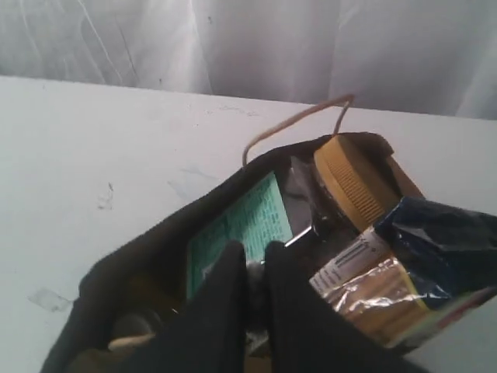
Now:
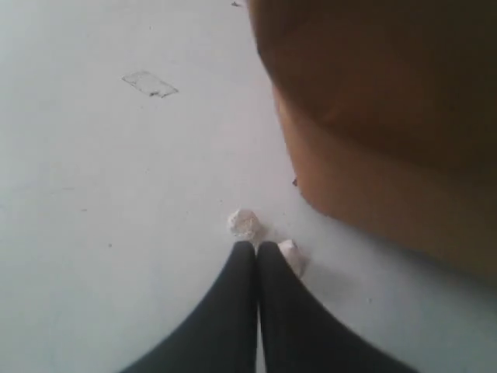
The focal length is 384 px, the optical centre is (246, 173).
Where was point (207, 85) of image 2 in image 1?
hidden
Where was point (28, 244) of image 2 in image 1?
out of view
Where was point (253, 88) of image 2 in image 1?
hidden
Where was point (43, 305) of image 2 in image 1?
out of view
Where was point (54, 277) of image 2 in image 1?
out of view
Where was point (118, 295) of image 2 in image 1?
out of view
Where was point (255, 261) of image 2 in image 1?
on the gripper
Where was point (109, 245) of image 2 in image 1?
out of view
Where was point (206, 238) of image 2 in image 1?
out of view
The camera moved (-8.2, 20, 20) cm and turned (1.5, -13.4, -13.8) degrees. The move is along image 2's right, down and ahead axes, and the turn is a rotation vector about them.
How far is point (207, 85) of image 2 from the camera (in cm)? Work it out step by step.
In image 1: hidden, so can't triangulate
Depth ~ 31.8 cm
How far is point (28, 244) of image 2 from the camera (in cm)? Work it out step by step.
In image 1: out of view, so can't triangulate
Depth ~ 23.6 cm
